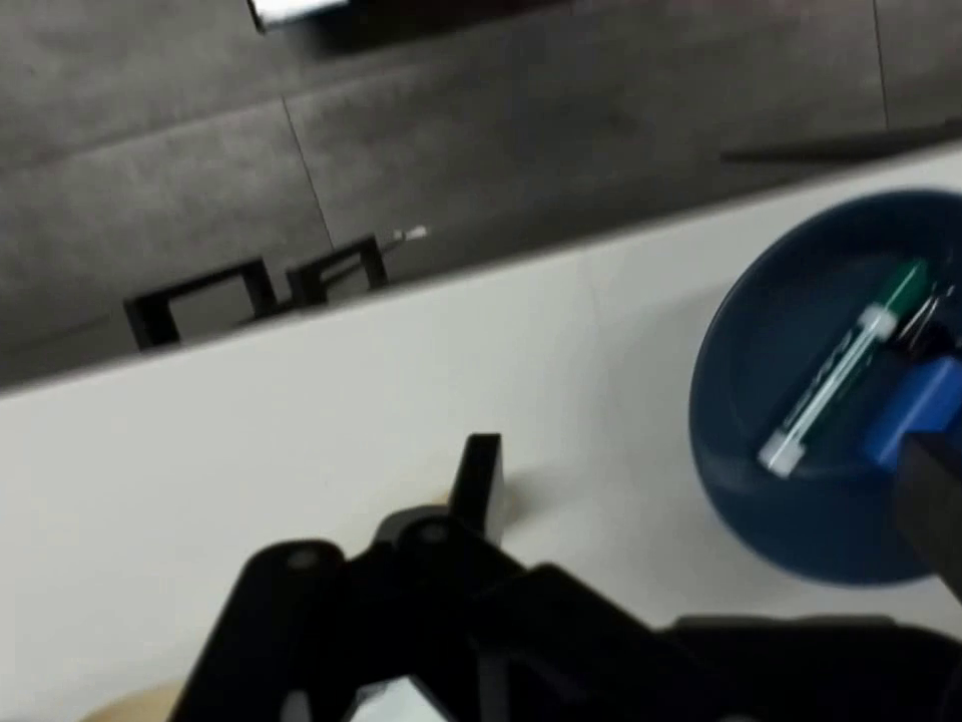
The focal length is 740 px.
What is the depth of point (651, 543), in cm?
40.0
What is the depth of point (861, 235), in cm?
33.8
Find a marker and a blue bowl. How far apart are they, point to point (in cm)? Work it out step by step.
Marker: at (905, 289), depth ≈ 34.8 cm
Blue bowl: at (812, 517), depth ≈ 36.4 cm
Difference across the image ≈ 11.8 cm
Depth difference = 36.4 - 34.8 = 1.6 cm
Total distance = sqrt(difference across the image^2 + depth difference^2) = sqrt(11.8^2 + 1.6^2) = 11.9 cm
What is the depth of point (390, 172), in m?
1.17
